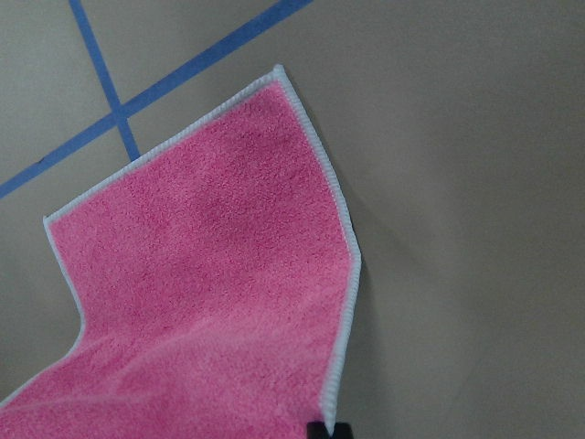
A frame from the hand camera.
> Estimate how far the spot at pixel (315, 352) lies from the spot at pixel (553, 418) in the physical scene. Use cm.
Going straight from the spot at pixel (553, 418) to the spot at pixel (315, 352) covers 14.0 centimeters.
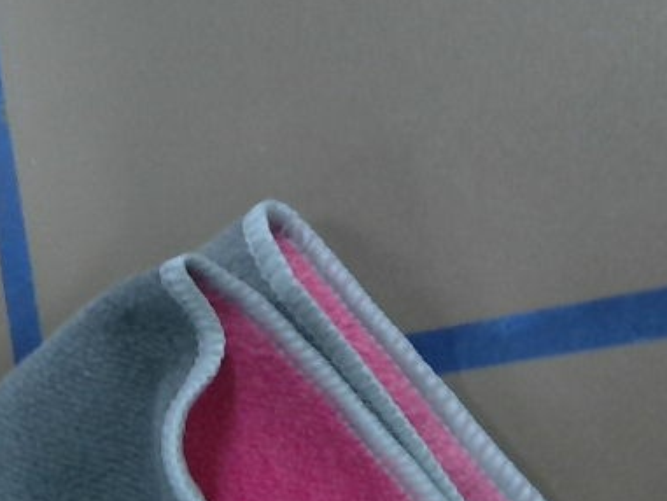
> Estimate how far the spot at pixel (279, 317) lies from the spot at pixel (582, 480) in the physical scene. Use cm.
Going straight from the spot at pixel (582, 480) to the spot at pixel (279, 317) covers 7.2 centimeters.
